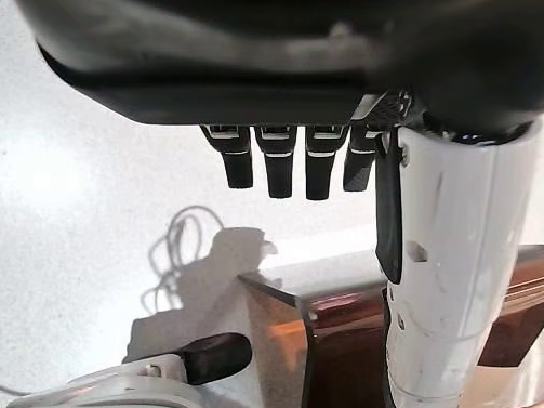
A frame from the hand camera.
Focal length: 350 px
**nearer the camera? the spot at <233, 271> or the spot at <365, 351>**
the spot at <365, 351>

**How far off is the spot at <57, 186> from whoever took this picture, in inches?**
23.6 in

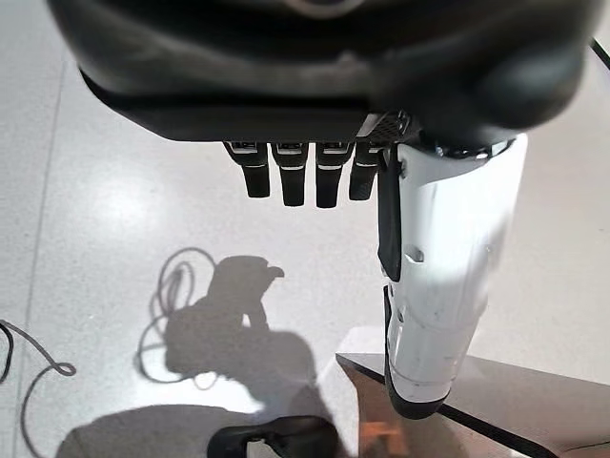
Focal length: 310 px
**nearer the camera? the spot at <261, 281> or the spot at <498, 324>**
the spot at <261, 281>

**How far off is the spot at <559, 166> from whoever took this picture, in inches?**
34.7 in

